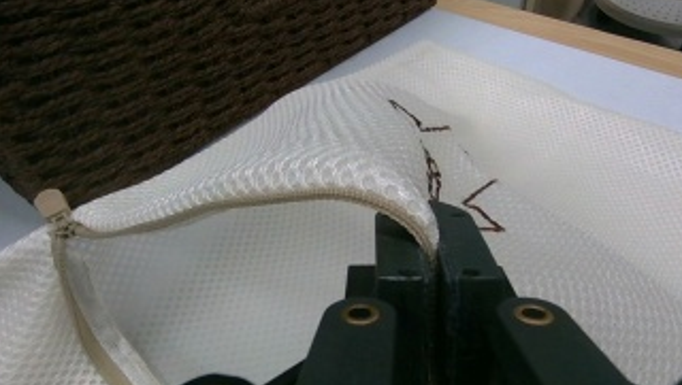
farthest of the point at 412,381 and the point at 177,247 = point at 177,247
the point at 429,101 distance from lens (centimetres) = 32.2
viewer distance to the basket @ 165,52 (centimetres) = 26.1
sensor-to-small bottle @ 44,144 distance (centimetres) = no small bottle in this image
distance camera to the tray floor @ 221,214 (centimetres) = not in this picture
